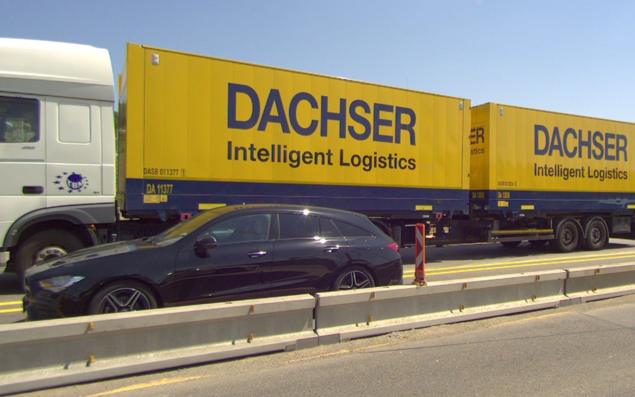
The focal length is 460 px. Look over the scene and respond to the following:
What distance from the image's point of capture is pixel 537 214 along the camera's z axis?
44.2ft

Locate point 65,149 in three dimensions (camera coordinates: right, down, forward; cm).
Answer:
(-398, -74, 778)

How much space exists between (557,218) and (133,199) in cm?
1109

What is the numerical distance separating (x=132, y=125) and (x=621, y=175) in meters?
14.3

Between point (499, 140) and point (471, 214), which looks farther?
point (471, 214)

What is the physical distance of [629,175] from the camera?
14579mm

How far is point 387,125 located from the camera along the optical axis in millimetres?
10391

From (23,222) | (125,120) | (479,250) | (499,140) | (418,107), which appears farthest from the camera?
(479,250)

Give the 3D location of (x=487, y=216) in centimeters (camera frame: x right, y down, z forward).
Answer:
(469, 47, 1239)

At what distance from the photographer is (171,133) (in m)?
8.38

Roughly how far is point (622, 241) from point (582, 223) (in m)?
3.22

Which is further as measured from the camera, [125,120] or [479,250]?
[479,250]

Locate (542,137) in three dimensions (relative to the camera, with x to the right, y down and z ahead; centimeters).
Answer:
(641, -166, 1270)

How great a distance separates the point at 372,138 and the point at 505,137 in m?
4.24

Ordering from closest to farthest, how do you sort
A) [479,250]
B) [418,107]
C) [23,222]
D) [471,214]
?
[23,222], [418,107], [479,250], [471,214]

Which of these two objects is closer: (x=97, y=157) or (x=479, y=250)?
(x=97, y=157)

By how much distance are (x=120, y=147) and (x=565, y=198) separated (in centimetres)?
1169

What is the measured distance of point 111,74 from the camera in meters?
8.04

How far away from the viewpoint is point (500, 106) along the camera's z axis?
1197 cm

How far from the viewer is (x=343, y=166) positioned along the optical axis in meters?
9.91

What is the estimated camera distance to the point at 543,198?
12706 millimetres

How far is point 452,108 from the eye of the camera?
11200mm

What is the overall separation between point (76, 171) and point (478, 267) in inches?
311
